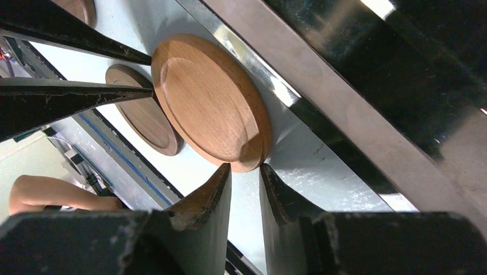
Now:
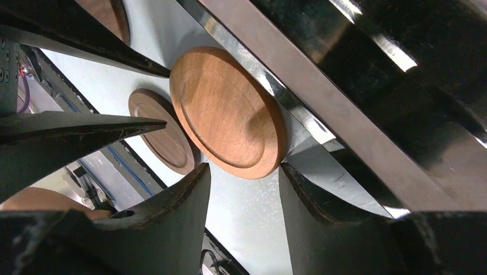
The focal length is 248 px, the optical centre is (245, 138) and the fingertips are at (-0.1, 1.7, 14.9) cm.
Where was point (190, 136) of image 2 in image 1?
[173, 123]
